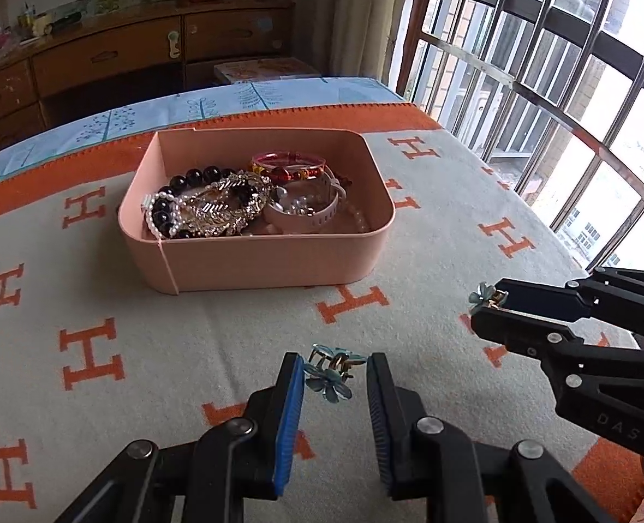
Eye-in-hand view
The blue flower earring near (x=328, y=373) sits 11.9 cm from the camera.
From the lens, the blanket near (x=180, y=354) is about 17.8 cm away.
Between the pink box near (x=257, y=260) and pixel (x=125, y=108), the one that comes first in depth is the pink box near (x=257, y=260).
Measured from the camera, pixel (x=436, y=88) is 75.9 cm away.
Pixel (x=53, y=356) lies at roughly 15.9 cm from the camera.
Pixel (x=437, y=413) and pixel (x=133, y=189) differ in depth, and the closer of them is pixel (x=437, y=413).
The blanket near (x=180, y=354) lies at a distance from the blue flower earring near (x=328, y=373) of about 10.4 cm.
